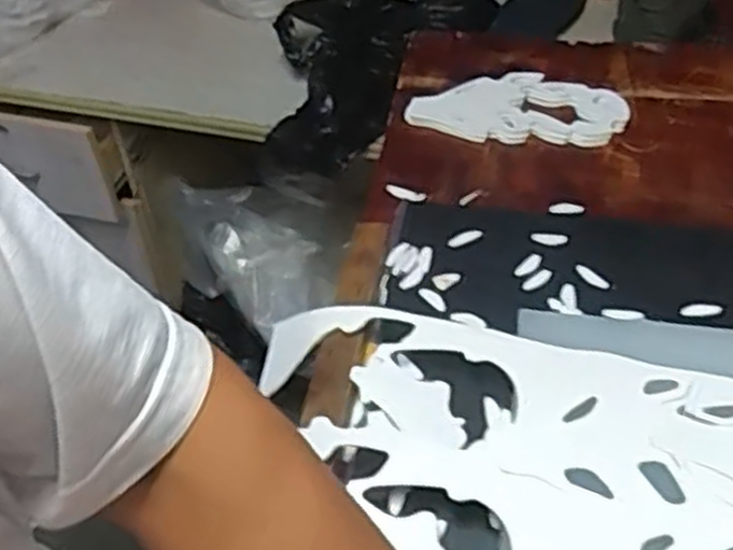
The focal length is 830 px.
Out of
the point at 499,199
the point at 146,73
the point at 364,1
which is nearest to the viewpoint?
the point at 499,199

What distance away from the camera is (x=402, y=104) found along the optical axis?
3.021 ft

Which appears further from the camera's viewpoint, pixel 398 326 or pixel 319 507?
pixel 398 326

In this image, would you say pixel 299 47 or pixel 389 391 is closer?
pixel 389 391

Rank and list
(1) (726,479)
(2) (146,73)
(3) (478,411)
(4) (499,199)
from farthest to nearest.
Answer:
(2) (146,73), (4) (499,199), (3) (478,411), (1) (726,479)

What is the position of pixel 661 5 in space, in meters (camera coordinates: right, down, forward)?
(0.384, -0.350, 1.043)

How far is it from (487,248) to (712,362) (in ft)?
0.716

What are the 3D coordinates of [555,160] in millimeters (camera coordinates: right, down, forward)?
(194, -117, 841)

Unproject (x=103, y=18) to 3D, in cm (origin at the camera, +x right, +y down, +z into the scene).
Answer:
(-45.2, -44.2, 141.5)

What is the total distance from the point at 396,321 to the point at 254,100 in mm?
717

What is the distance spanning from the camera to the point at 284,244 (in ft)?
4.780

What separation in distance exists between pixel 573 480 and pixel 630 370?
0.103 m

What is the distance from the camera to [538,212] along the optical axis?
2.576 feet

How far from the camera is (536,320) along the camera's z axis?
2.213 ft

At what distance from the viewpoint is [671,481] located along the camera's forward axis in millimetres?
565

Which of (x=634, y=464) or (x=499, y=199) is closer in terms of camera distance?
(x=634, y=464)

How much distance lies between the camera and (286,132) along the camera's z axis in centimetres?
104.3

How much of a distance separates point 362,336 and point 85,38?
38.98 inches

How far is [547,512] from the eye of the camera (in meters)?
0.561

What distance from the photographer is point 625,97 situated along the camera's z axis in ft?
2.987

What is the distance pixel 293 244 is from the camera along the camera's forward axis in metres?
1.454

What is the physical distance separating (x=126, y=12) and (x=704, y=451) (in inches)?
47.71

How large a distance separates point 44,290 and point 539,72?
2.404ft
